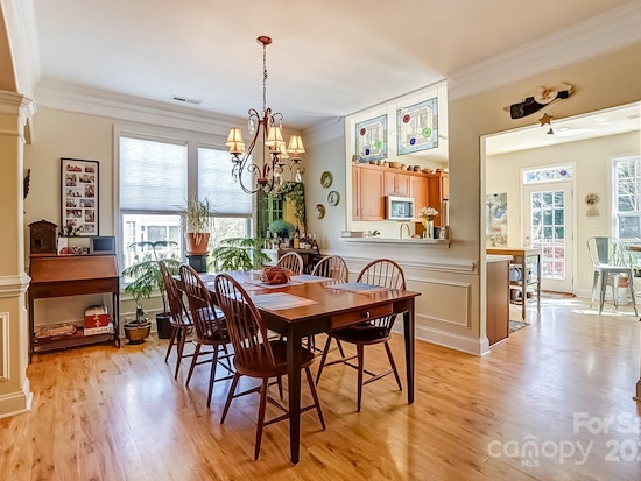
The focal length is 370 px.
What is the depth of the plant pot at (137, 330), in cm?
399.2
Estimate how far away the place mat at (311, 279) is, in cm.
333.8
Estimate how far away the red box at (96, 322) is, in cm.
389.5
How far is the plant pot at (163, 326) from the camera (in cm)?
414.5
